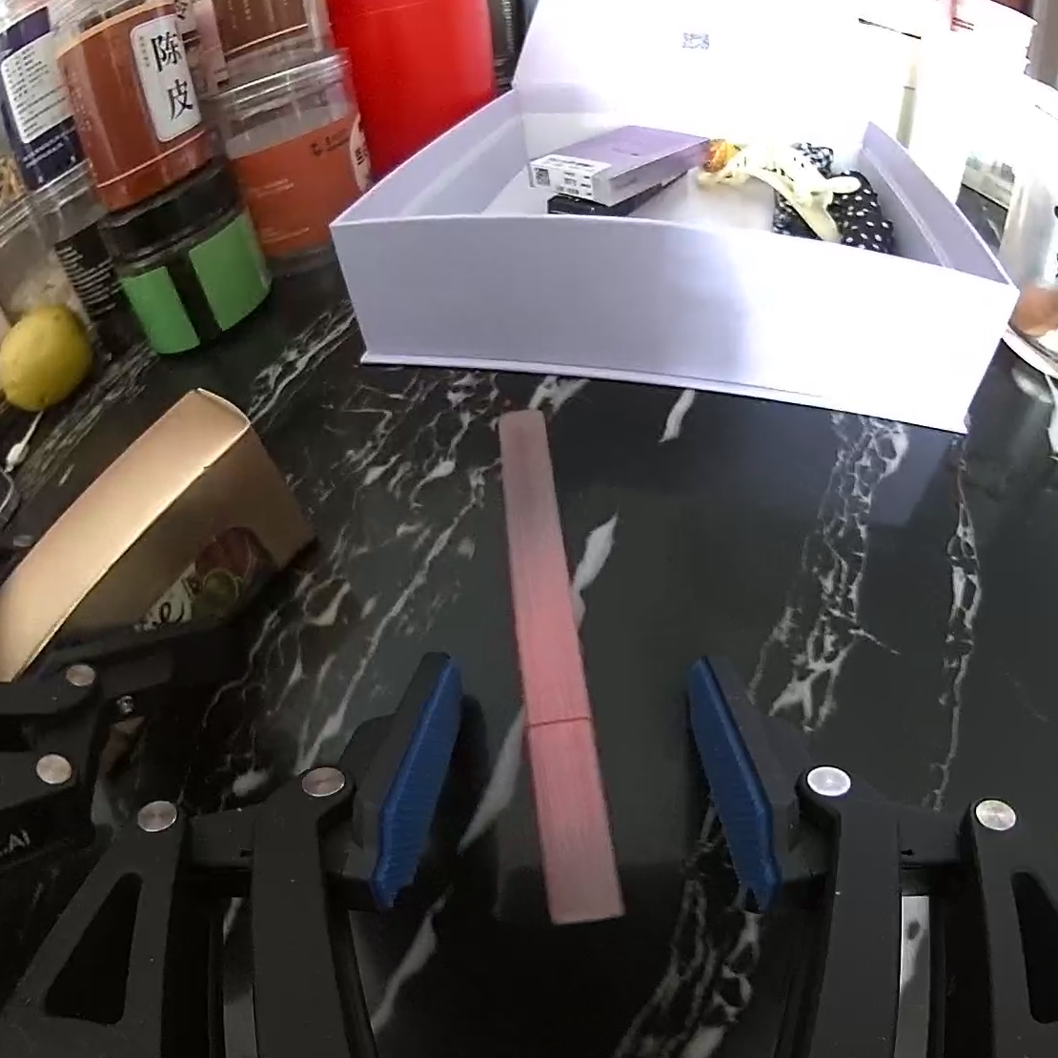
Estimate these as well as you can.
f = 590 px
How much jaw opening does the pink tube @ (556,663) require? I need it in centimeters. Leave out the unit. 1.4
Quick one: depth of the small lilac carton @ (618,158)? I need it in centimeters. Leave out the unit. 23.5
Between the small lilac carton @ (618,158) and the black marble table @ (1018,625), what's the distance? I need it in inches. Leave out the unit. 9.6
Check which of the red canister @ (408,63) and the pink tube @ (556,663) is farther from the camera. red canister
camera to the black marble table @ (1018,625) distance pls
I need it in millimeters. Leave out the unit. 126
